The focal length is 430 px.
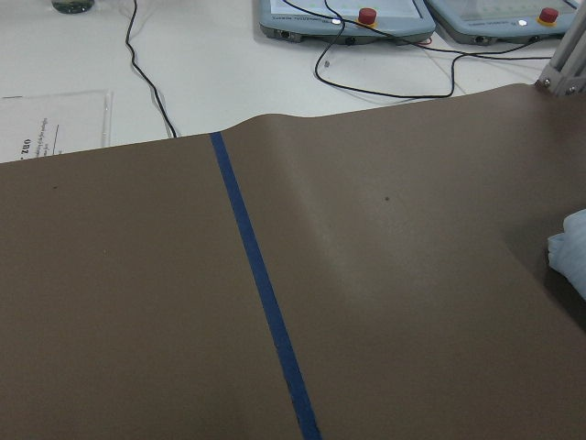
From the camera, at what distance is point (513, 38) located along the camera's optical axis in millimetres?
739

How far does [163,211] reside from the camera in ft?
1.072

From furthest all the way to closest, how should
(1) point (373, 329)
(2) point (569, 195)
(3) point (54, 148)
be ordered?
(3) point (54, 148)
(2) point (569, 195)
(1) point (373, 329)

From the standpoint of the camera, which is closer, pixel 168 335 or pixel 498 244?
pixel 168 335

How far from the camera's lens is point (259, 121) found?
1.287 ft

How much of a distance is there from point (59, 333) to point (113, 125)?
0.353 metres

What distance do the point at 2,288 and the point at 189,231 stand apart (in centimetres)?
12.5

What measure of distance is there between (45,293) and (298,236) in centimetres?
17.4

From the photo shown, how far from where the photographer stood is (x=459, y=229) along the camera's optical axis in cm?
33.7

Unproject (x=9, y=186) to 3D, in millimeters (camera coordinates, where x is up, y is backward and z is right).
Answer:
(28, -332, -222)

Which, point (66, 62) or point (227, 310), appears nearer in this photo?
point (227, 310)

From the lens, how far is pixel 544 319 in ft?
0.953

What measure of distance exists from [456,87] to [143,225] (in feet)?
1.781

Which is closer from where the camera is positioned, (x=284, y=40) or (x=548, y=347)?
(x=548, y=347)

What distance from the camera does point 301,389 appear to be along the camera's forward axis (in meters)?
0.249

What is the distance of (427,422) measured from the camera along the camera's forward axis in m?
0.242

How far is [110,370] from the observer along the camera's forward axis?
0.248m

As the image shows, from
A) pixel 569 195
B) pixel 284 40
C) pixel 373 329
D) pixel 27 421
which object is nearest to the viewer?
pixel 27 421

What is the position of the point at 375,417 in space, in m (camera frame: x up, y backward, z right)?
(-0.111, -0.242, 0.047)

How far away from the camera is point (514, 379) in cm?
26.2

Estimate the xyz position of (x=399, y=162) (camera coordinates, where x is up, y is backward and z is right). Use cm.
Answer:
(5.4, -38.1, 9.5)

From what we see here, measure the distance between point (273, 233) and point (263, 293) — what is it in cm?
5.2

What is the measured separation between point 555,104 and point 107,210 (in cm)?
45.8
